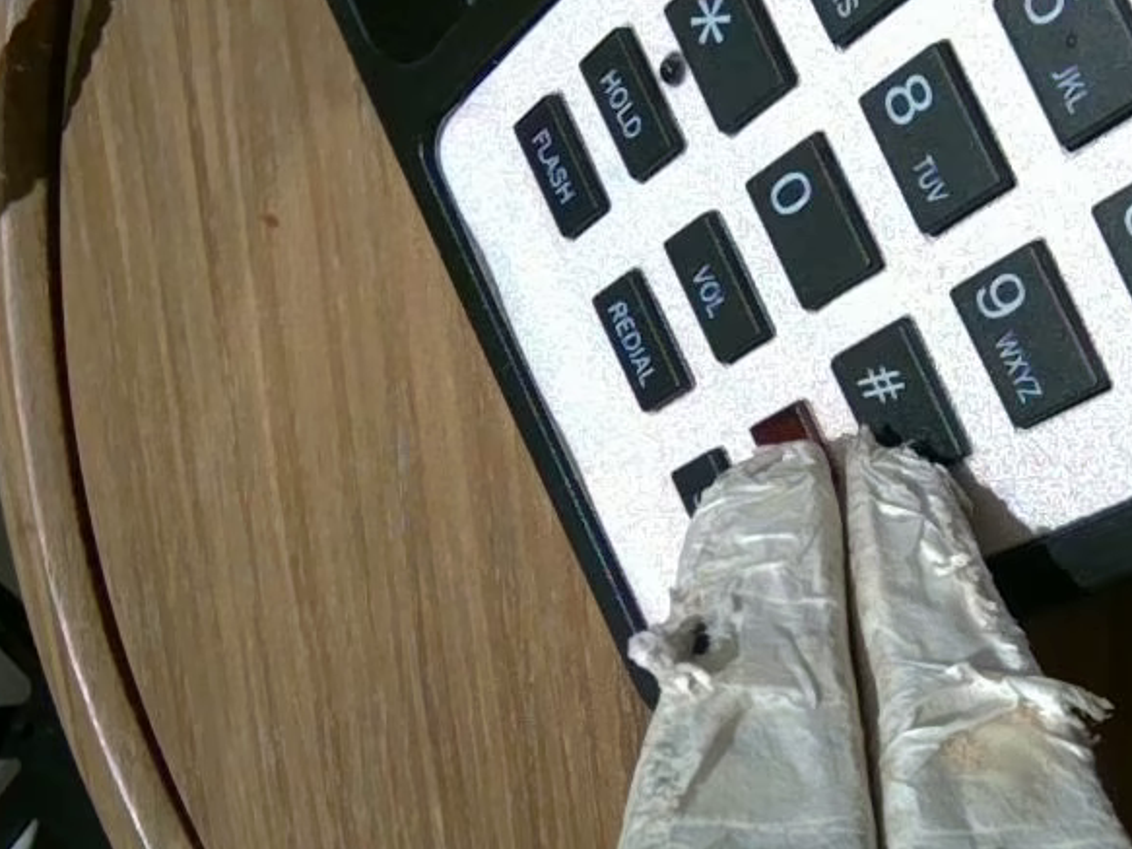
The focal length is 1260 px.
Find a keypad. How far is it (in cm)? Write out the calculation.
Position in the image: (923, 109)
Endpoints: (899, 66), (970, 213)
Size in pixels = sqrt((970 - 899)^2 + (213 - 66)^2) = 163 px
Physical size: about 1.5 cm
Distance from the camera = focal length * physical size / size in pixels = 1260 * 1.5 / 163 = 11.6 cm
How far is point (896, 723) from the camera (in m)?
0.089
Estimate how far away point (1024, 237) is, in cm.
11.3
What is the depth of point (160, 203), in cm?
22.1
